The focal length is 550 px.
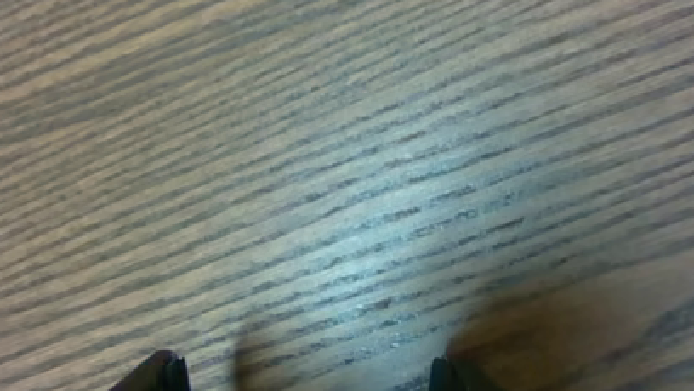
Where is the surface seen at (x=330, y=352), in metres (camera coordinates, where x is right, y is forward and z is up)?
(-0.004, 0.114, -0.032)

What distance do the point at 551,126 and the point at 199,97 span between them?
0.258 feet

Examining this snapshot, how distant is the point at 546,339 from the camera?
0.352 ft

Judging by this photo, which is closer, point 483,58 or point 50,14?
point 483,58

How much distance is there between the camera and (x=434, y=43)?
0.397ft

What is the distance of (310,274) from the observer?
0.386 ft

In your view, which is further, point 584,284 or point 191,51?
point 191,51

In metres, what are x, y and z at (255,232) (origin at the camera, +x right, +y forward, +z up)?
(-0.020, 0.122, -0.008)

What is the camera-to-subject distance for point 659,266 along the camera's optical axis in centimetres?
10.6

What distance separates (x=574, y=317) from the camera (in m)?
0.11

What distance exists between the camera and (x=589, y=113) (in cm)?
11.3

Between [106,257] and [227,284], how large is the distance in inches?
1.25

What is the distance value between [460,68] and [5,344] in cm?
12.5

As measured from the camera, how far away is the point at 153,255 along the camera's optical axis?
0.13 meters

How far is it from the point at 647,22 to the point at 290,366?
0.10 metres

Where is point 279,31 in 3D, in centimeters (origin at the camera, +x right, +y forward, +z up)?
(-1.6, 12.9, 3.9)

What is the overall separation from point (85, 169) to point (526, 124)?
0.10m

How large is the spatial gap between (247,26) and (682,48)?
9.2 cm

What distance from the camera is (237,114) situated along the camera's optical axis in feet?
0.42

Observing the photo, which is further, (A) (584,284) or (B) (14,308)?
(B) (14,308)

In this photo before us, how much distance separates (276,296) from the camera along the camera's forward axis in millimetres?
119
